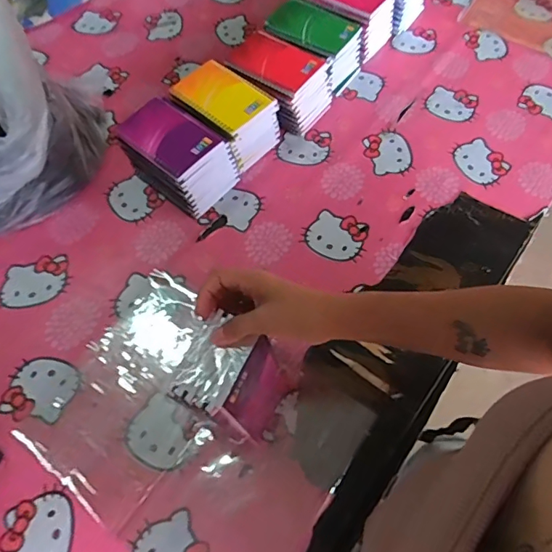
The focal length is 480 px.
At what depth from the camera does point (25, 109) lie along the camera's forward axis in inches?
23.36

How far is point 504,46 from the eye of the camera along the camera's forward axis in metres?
0.818

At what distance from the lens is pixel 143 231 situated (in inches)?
27.61

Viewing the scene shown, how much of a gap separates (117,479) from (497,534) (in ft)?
1.391

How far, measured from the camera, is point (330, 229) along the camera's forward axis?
2.207 feet

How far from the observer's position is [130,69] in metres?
0.866

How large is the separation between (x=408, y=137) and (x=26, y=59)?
1.807 ft

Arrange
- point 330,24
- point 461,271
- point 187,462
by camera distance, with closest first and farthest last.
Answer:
point 187,462 → point 461,271 → point 330,24

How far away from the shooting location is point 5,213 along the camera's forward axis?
654mm

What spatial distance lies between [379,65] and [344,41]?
0.115 m

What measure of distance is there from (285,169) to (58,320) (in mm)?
372

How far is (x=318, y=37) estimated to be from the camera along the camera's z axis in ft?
2.358

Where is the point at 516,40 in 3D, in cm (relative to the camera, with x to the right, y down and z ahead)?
(45.2, -44.4, 82.6)

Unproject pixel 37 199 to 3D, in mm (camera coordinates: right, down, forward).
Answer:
(-318, -108, 679)

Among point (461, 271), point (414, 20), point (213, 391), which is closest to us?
point (213, 391)

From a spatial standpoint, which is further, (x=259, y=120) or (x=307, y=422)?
(x=259, y=120)

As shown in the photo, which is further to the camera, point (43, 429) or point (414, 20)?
point (414, 20)

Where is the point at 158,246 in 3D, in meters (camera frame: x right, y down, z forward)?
(-0.158, -0.045, 0.685)

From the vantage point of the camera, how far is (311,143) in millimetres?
744

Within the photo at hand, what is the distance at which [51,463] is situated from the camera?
0.576m

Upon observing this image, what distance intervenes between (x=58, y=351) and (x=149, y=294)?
12.5 cm

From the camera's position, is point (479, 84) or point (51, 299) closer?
point (51, 299)

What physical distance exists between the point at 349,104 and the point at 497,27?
1.242 feet
